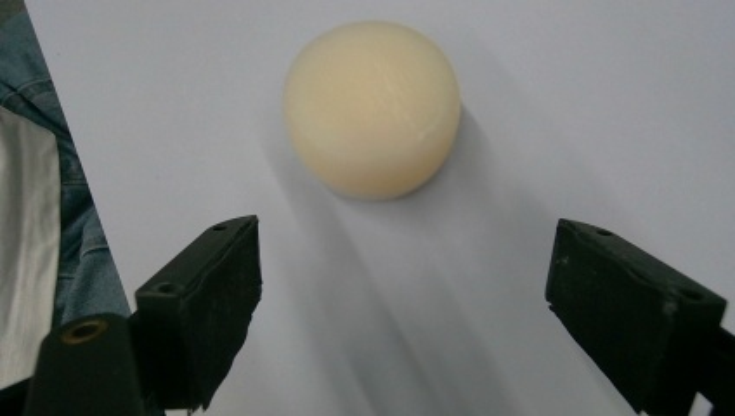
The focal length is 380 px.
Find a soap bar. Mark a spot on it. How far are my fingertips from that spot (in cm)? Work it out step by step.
Where the fingertips would meet: pixel (396, 229), depth ≈ 11.2 cm
Soap bar: pixel (373, 108), depth ≈ 12.8 cm
Ahead = object depth − fingertip depth = 12.8 − 11.2 = 1.6 cm
Right of the fingertips ≈ -0.7 cm
Down from the fingertips ≈ -4.0 cm
Distance = √(ahead² + right² + down²) = √(1.6² + (-0.7)² + (-4.0)²) = 4.4 cm
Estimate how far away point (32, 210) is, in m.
0.26
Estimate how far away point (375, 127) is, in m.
0.13
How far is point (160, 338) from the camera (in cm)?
6.2
